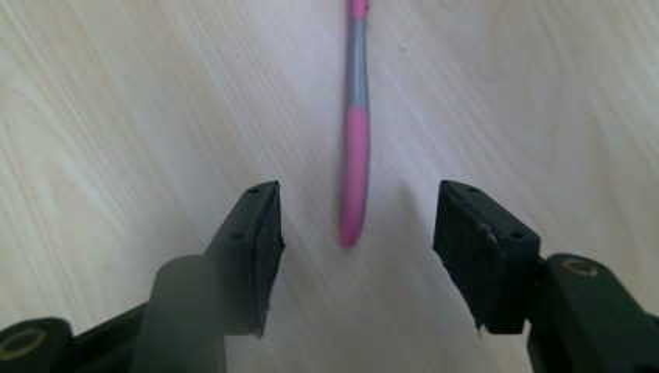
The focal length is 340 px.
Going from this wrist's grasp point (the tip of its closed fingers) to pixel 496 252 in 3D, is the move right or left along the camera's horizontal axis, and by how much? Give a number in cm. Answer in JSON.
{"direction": "right", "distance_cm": 2.6}

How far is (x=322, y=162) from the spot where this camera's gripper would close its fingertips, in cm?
2.5

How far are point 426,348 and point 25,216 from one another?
0.530ft

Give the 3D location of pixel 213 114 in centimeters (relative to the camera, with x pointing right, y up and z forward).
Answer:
(-4.4, 2.7, 12.9)

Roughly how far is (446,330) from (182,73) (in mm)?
141

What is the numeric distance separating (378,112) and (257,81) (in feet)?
0.16

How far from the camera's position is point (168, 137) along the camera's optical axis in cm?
12.9

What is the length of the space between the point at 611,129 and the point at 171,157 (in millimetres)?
168

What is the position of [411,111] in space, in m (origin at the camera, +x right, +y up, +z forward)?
(0.031, 0.029, 0.128)

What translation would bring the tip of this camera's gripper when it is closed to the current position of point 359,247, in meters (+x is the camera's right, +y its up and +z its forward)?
(0.003, -0.017, 0.016)

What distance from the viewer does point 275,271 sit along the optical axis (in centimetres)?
9.5

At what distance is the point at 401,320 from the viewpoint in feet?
0.42

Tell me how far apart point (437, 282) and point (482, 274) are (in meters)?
0.06

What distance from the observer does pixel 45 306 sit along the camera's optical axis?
0.13 meters

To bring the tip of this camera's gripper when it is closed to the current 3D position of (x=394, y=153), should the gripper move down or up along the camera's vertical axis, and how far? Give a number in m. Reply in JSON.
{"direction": "up", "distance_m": 0.019}

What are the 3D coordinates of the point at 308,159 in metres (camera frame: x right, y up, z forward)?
(-0.008, 0.010, 0.129)

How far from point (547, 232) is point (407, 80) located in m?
0.08

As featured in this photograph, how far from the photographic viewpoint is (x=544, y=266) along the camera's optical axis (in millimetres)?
66

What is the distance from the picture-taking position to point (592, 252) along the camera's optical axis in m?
0.13

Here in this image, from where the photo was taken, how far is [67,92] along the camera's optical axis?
0.423ft

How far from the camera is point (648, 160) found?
12.7 cm

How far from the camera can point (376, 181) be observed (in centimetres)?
12.9
